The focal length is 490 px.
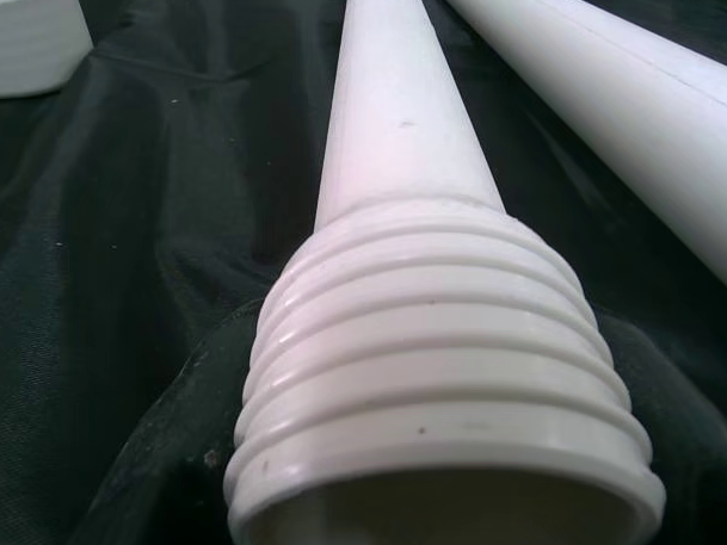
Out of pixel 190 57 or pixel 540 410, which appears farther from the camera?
pixel 190 57

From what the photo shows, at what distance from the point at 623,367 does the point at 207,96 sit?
0.662ft

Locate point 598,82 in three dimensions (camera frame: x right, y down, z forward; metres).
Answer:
(0.082, -0.066, 0.167)

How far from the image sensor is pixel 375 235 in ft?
0.201

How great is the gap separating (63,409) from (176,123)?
0.128 meters

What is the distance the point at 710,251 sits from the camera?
128mm

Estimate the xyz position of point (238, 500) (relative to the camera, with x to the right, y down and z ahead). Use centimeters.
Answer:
(-1.4, 2.6, 5.4)

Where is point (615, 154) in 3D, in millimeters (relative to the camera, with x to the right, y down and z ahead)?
(85, -40, 161)

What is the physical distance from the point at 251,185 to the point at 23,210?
0.229 feet

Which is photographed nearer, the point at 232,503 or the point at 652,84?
the point at 232,503

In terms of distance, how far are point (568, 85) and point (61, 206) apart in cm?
18.2

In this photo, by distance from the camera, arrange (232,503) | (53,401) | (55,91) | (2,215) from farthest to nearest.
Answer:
(55,91), (2,215), (53,401), (232,503)

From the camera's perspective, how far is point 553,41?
0.190 m

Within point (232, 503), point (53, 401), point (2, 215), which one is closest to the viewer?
point (232, 503)

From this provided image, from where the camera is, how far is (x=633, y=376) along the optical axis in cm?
6.5

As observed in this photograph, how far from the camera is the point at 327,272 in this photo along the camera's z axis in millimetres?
60

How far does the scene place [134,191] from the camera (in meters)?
0.164

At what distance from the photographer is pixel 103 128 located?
18.6 centimetres

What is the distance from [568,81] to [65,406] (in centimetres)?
19.1

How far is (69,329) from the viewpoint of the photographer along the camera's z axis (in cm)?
12.0

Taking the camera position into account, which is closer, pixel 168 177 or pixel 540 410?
pixel 540 410

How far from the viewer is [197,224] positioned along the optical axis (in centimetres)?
15.3
